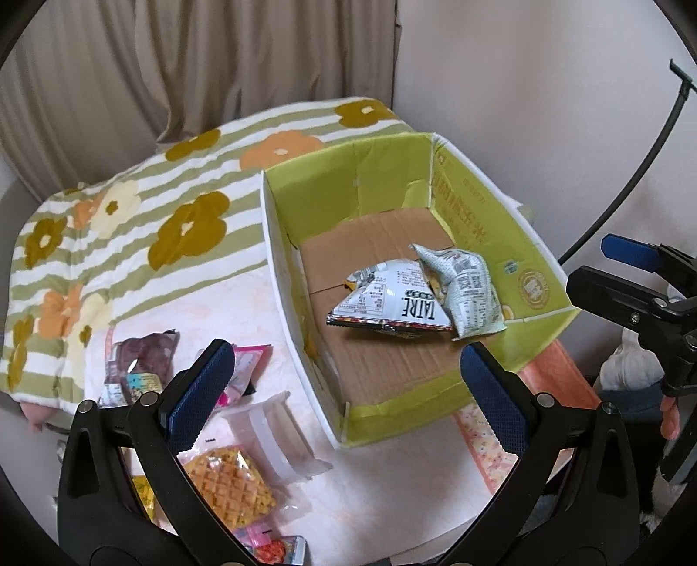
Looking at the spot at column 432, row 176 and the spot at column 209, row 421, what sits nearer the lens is the spot at column 209, row 421.
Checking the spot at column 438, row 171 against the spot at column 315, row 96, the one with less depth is the spot at column 438, row 171.
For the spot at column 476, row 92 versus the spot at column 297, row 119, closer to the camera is the spot at column 476, row 92.
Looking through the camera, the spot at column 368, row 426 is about 195 millimetres away.
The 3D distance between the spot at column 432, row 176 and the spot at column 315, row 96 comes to 1204 millimetres.
